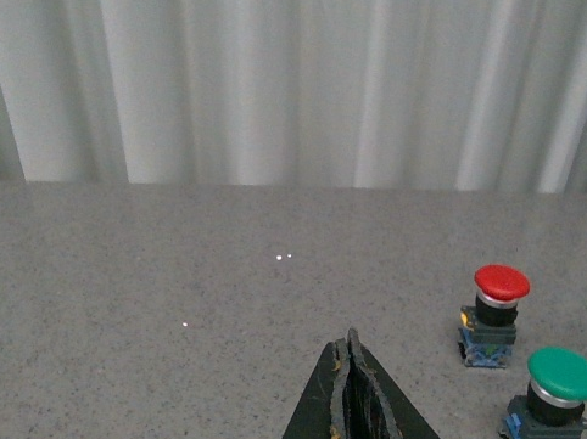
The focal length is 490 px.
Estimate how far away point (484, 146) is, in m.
0.641
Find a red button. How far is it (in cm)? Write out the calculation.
Position in the image: (499, 281)
Edge pixels: (476, 282), (529, 282)
Span in pixels = 529 - 476 = 53 px
Actual span ≈ 3.7 cm
Depth = focal length · actual span / span in pixels = 490 · 3.7 / 53 = 34.2 cm
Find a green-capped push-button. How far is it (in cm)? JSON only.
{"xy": [562, 370], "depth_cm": 27.1}
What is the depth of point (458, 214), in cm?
61.1
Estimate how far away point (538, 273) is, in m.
0.494
